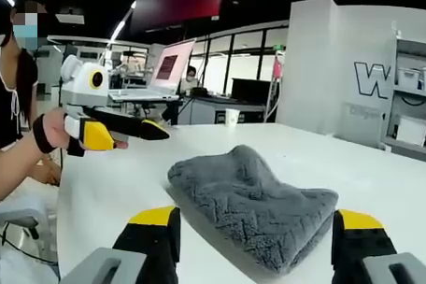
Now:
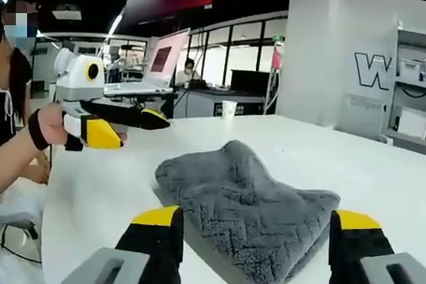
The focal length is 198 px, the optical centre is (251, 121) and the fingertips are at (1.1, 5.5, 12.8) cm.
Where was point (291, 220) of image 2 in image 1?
[296, 213]
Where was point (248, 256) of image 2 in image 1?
[260, 242]
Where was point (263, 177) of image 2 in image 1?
[269, 178]
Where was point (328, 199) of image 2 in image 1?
[328, 196]
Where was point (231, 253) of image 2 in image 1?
[244, 240]
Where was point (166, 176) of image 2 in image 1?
[180, 175]
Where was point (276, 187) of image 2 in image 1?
[280, 186]
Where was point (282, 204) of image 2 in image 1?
[287, 200]
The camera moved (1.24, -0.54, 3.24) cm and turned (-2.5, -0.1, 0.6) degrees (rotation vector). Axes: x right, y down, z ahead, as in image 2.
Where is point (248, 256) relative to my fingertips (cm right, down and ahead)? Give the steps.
Match in image 1: (260, 242)
Lens distortion: too large to triangulate
Estimated depth ≈ 14.6 cm
Right of the camera ≈ -0.2 cm
Down from the camera ≈ 12.0 cm
Offset = (right, down, depth) - fingertips = (-0.2, 12.0, 14.6) - (1.1, 5.5, 12.8) = (-1.3, 6.5, 1.8) cm
Would the fingertips close on that exact spot? no
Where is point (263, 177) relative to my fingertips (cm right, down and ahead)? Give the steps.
Match in image 1: (269, 178)
Lens distortion: small
With the camera's turn undone = (269, 178) rotated by (2.5, 0.1, -0.6) degrees = (270, 169)
Parallax in y = 169 - 177 = -8 px, too small to triangulate
Estimated depth ≈ 27.2 cm
Right of the camera ≈ 1.7 cm
Down from the camera ≈ 8.0 cm
Offset = (right, down, depth) - fingertips = (1.7, 8.0, 27.2) - (1.1, 5.5, 12.8) = (0.6, 2.5, 14.4) cm
Would the fingertips close on that exact spot? no
